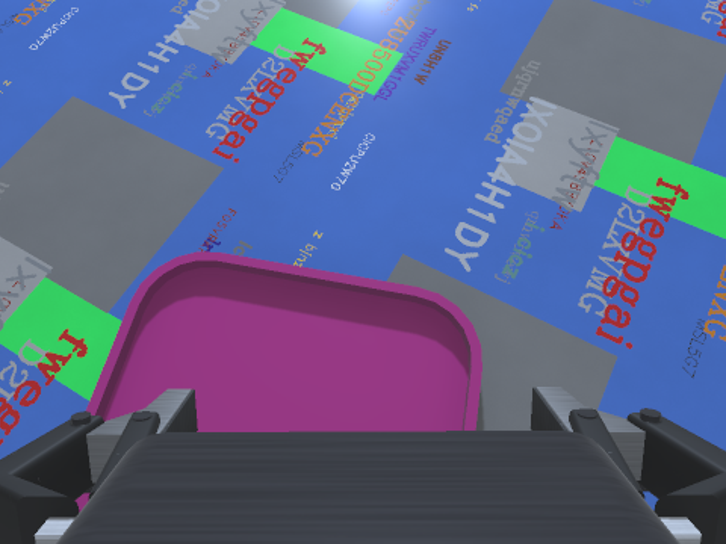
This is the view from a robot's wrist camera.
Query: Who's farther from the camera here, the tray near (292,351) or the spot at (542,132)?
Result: spot at (542,132)
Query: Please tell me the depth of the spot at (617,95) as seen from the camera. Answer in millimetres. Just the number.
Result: 334
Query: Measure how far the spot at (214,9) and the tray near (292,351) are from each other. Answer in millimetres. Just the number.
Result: 244
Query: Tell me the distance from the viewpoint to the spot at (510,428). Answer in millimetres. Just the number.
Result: 251
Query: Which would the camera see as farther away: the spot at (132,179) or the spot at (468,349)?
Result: spot at (132,179)
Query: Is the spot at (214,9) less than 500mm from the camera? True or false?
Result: true
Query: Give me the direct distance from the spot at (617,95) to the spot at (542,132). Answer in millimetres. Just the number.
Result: 54
